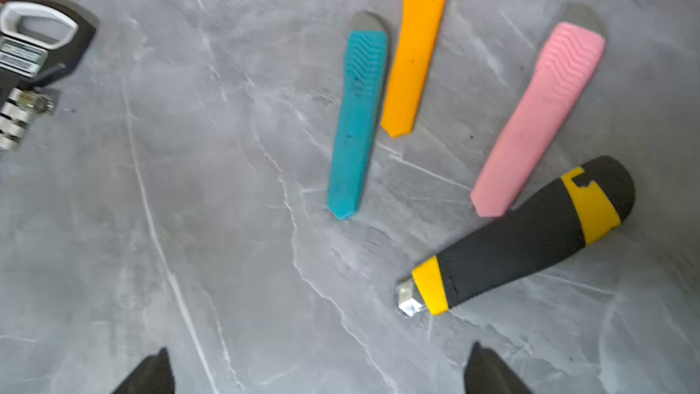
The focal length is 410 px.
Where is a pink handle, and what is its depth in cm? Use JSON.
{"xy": [574, 49], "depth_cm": 27.9}
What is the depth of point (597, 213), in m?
0.24
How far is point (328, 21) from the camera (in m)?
0.36
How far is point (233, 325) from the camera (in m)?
0.29
